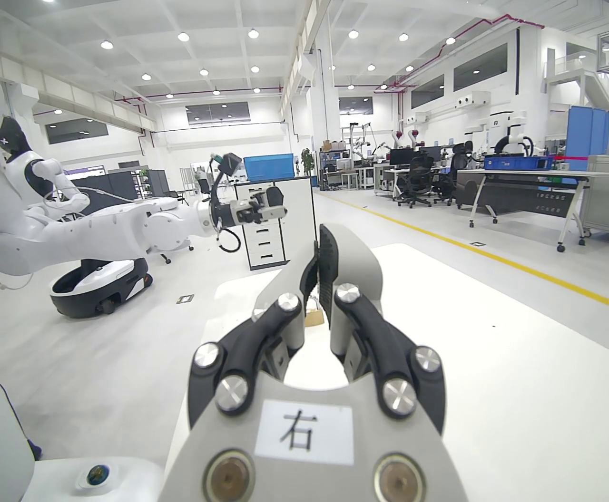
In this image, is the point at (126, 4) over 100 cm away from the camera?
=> Yes
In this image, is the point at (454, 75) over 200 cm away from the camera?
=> Yes
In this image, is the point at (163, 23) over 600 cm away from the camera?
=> No
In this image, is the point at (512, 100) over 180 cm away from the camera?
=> Yes
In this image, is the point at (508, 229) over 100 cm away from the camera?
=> Yes
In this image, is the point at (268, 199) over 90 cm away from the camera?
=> No
